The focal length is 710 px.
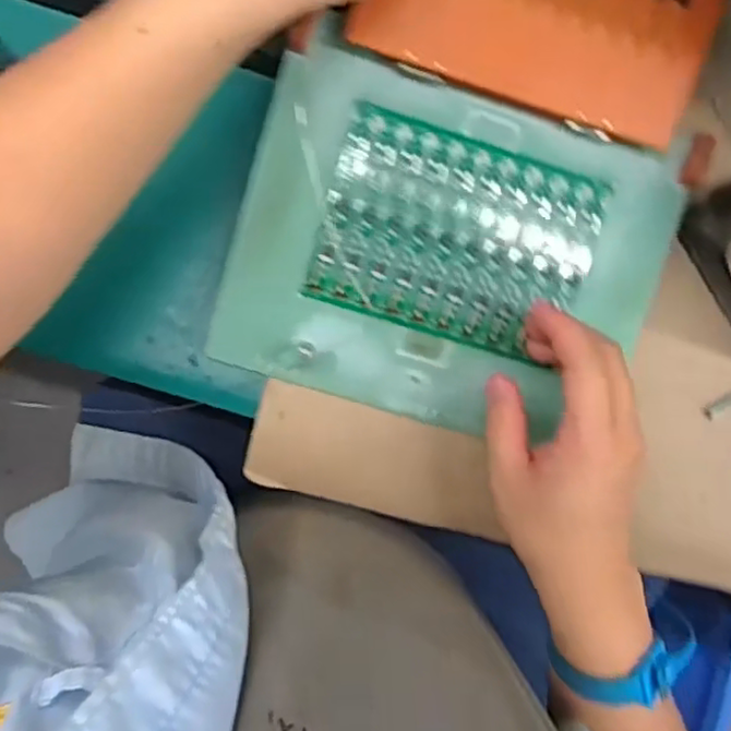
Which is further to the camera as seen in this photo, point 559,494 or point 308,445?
point 308,445

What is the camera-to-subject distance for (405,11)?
0.404 m

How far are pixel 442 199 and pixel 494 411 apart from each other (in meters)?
0.134

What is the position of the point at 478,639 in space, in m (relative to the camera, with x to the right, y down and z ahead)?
(0.064, 0.156, 0.404)

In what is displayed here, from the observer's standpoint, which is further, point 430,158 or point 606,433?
point 430,158

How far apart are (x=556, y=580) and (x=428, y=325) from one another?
0.551 ft

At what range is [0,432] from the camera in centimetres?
107.3

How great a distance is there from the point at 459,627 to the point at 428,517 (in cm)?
7.6

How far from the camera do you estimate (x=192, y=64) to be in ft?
1.035

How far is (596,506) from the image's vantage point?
14.66 inches

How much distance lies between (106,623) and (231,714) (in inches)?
2.50

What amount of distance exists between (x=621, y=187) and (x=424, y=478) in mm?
219

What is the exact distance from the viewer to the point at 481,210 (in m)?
0.437

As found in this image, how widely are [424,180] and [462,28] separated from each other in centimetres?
8.6

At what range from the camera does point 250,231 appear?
436mm

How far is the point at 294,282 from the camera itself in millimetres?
442

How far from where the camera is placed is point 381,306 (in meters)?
0.444

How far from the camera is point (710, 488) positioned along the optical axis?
485 millimetres

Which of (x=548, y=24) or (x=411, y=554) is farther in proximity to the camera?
(x=411, y=554)

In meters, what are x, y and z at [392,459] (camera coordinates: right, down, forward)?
(0.017, 0.061, 0.456)

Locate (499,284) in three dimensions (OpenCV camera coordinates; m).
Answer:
(0.083, -0.051, 0.445)
